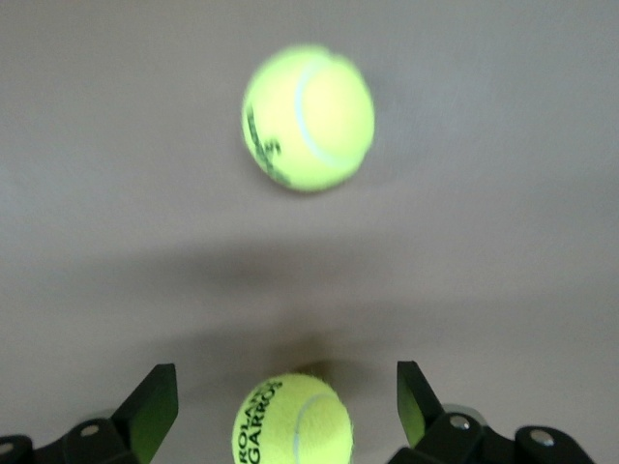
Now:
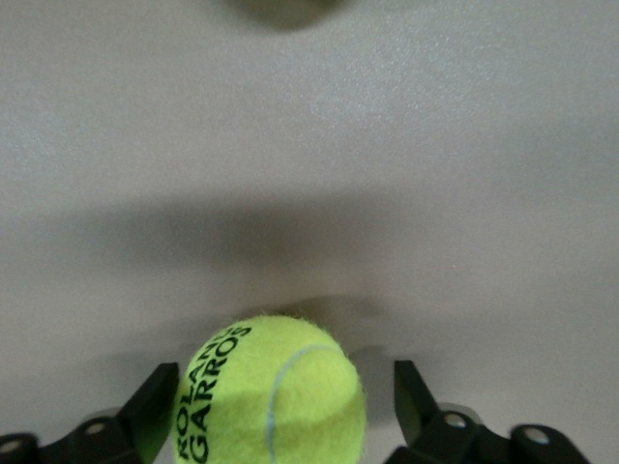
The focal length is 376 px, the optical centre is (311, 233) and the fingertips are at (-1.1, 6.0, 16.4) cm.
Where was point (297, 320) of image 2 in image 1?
[310, 377]
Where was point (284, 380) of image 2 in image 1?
[303, 415]
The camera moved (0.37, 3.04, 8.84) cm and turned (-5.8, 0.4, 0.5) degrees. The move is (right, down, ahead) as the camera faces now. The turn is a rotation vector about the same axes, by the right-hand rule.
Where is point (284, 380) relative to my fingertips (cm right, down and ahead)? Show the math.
Same point in image 1: (303, 415)
Lens distortion: small
With the camera's turn undone = (303, 415) rotated by (5.8, -0.4, -0.5) degrees = (302, 370)
Disparity in x = 302 - 284 = 18 px
Pixels from centre = 302 - 311 = -9 px
Depth = (focal length * move right - pixels from centre * move ahead) / disparity = (376 * 0.37 - (-9) * 8.84) / 18 = (139.12 - (-79.56)) / 18 = 218.68 / 18 = 12.1 cm
Right of the camera = (x - centre x) * depth / focal length = (284 - 311) * 12.1 / 376 = -0.9 cm
Down from the camera = (y - centre y) * depth / focal length = (380 - 233) * 12.1 / 376 = 4.7 cm
Offset = (right, down, depth) - fingertips = (-0.9, 4.7, 12.1) - (-1.1, 6.0, 16.4) = (0.2, -1.3, -4.3) cm
If I closed now, would that point be between the fingertips? maybe
